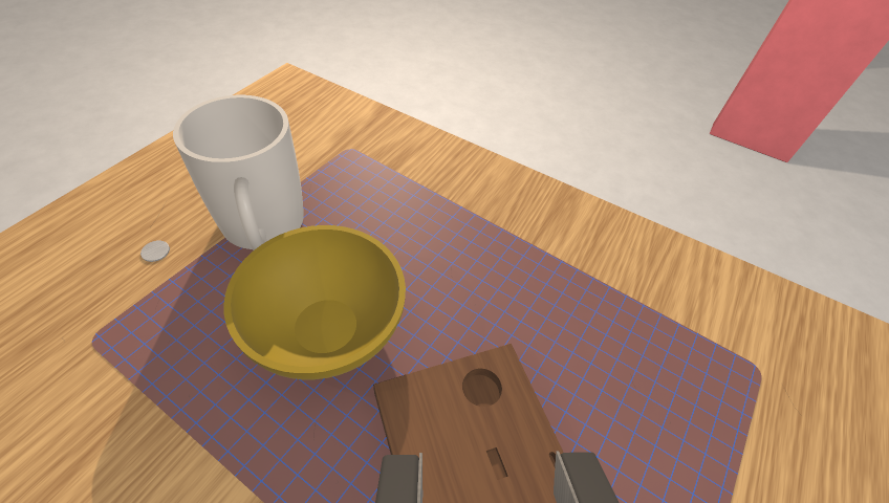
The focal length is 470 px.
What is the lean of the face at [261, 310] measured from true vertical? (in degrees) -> 41°
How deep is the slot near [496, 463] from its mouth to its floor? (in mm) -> 4 mm
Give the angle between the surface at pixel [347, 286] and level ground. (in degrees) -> 39°
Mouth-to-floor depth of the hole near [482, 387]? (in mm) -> 11 mm
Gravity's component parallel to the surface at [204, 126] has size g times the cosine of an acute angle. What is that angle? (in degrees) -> 0°
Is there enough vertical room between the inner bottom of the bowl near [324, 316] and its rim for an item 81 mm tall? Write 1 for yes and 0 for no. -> 0
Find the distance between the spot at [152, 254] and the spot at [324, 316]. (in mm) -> 164 mm
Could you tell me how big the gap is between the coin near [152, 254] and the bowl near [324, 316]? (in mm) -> 106 mm
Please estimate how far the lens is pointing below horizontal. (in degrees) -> 51°
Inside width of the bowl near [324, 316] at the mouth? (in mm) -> 115 mm
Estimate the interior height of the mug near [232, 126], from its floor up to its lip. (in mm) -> 95 mm
